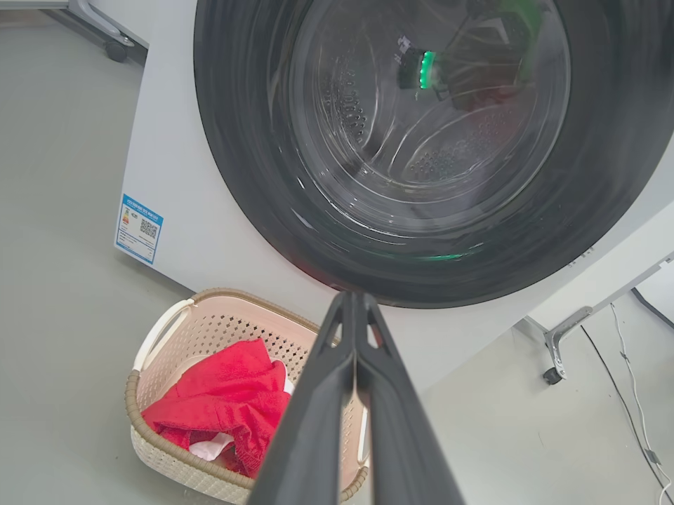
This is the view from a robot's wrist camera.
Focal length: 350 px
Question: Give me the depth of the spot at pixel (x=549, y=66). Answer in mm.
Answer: 314 millimeters

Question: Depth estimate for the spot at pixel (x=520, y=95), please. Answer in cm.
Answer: 34.0 centimeters

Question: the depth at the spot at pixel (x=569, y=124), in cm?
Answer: 32.2 centimeters

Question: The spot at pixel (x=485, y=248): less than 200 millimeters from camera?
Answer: no

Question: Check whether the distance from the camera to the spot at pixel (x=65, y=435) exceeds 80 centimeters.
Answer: no

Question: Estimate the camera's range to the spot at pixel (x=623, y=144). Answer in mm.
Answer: 295 millimeters

